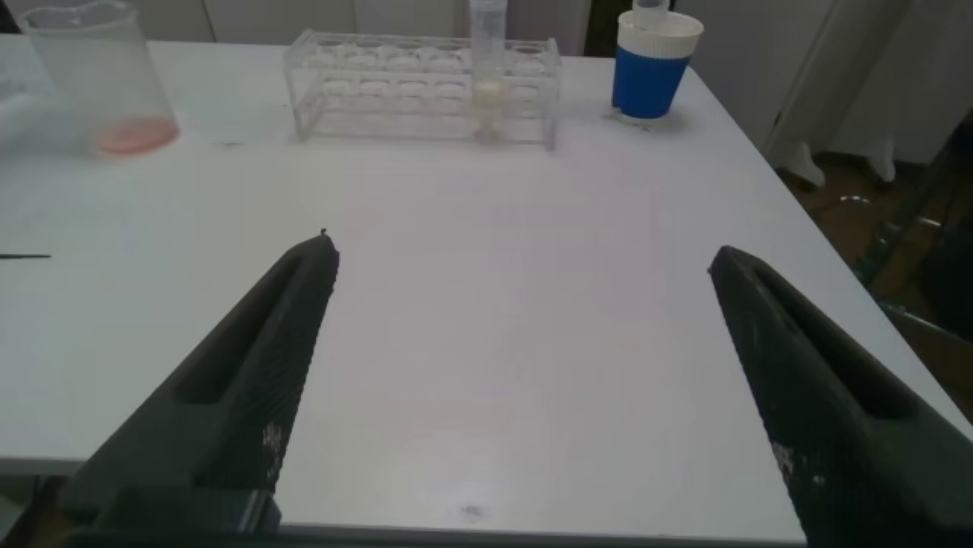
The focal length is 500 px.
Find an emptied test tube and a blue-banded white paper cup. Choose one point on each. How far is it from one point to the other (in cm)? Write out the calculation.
Emptied test tube: pixel (491, 107), depth ≈ 44.0 cm
Blue-banded white paper cup: pixel (657, 47), depth ≈ 44.2 cm
Gap in the image plane ≈ 15.9 cm
Depth gap = 44.2 − 44.0 = 0.2 cm
Straight-line distance = √(gap in the image plane² + depth gap²) = √(15.9² + 0.2²) = 15.9 cm
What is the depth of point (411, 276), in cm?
32.6
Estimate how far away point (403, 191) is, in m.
0.399
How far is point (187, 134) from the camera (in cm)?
46.0
